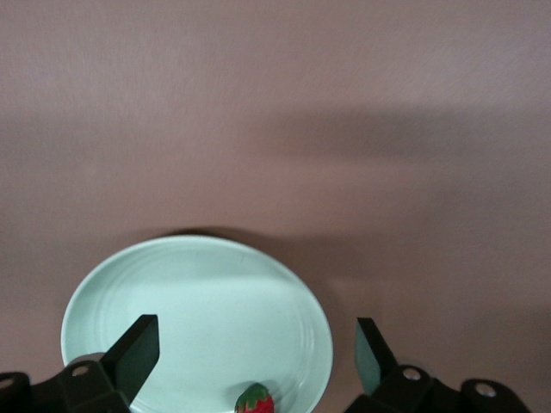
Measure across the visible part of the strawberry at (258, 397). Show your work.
True span ~ 2.8 cm
Edge pixels: (238, 397), (272, 397)
Span in the image = 272 - 238 = 34 px
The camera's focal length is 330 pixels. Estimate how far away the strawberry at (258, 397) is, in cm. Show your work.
Depth = focal length * true span / span in the image = 330 * 2.8 / 34 = 27.2 cm
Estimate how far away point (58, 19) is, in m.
0.20
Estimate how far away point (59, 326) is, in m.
0.27
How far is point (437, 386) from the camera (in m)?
0.10
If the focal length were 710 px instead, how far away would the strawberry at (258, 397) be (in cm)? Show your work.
Depth = focal length * true span / span in the image = 710 * 2.8 / 34 = 58.5 cm
